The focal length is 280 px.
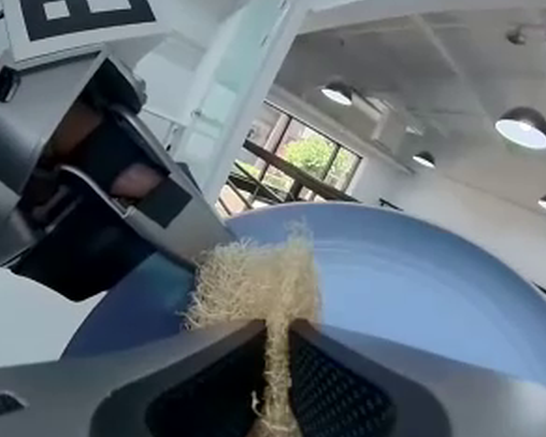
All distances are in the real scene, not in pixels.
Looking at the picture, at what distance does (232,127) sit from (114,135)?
2087mm

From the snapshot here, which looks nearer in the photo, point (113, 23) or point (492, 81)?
point (113, 23)

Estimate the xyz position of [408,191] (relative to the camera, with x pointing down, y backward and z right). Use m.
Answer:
(-0.655, -6.839, 3.522)

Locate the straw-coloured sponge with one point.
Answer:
[251,281]

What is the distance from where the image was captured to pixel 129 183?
0.115 m

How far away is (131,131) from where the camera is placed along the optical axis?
0.110 meters

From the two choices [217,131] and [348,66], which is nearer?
[217,131]

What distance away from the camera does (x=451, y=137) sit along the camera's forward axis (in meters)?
5.925

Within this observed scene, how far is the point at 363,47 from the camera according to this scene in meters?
4.546

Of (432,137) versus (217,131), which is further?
(432,137)

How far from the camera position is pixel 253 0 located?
6.063 ft

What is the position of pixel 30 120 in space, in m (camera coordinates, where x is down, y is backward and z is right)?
(-0.030, -0.073, -0.081)

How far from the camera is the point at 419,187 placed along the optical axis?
660.4cm

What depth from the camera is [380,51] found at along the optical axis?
439.3cm

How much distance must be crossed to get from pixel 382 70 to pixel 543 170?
157.04 inches

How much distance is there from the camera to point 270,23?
1.929 m

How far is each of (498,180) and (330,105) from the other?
405.1cm

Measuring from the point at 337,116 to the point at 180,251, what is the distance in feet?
20.349
